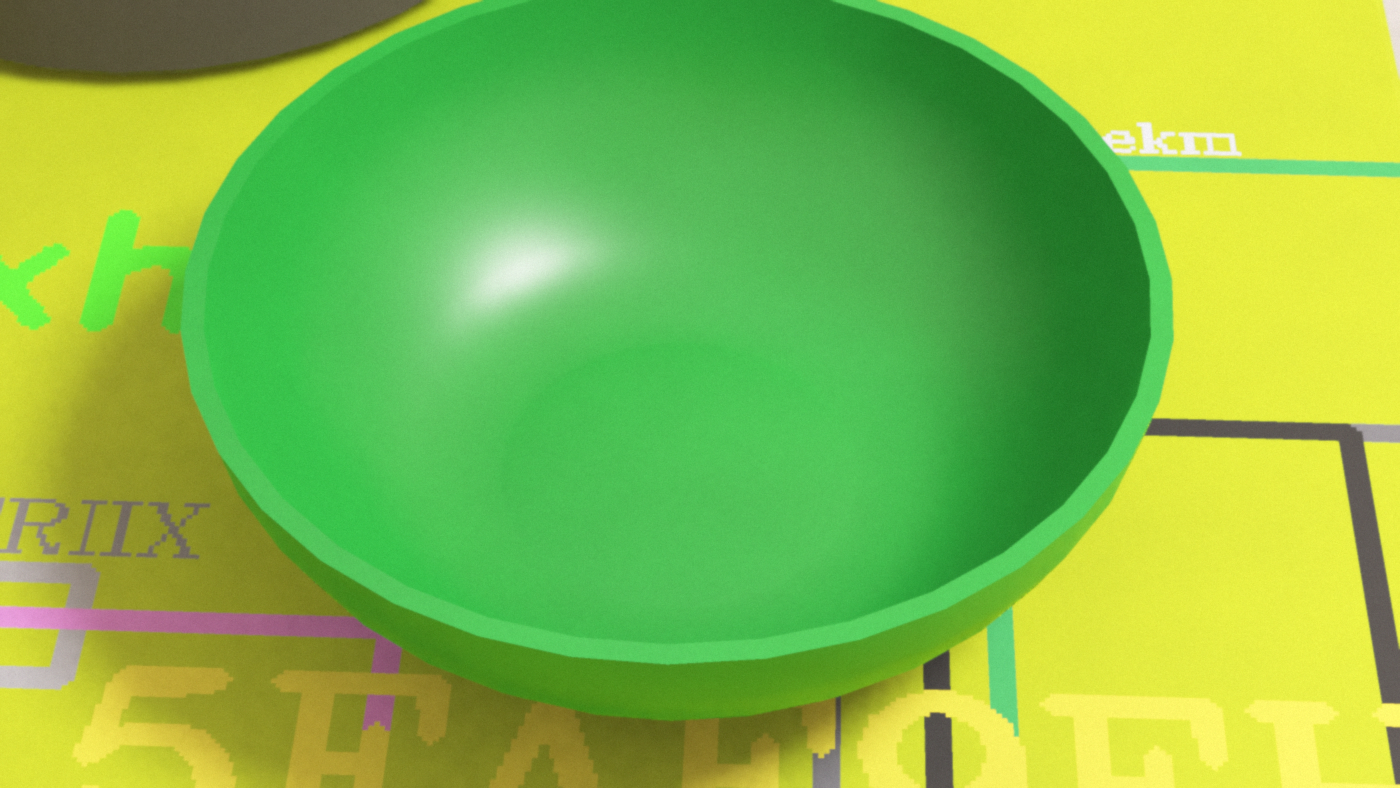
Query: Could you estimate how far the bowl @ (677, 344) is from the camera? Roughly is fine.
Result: 42 centimetres
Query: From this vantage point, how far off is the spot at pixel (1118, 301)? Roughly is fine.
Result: 38 centimetres
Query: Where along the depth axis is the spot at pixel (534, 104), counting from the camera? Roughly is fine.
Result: 42 centimetres
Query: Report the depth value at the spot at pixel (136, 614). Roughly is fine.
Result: 39 centimetres
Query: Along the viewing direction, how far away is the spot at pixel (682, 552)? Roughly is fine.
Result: 39 centimetres
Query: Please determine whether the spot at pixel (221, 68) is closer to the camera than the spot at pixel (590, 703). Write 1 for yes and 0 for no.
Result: 0
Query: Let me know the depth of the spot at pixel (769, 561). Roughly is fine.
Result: 39 centimetres
